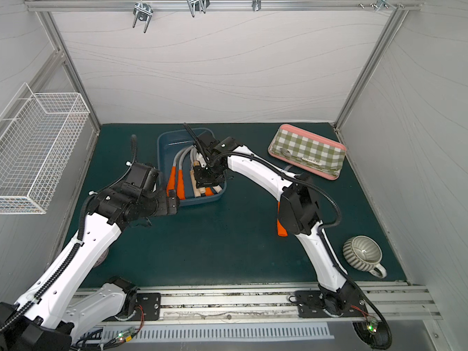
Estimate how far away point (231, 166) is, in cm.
68.7
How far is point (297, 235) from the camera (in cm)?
59.6
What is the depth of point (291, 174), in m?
0.608
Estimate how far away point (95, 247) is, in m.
0.453
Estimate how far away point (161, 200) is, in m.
0.675
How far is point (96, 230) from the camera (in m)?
0.468
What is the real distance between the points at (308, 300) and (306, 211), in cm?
34.8
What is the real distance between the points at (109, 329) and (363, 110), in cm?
123.7
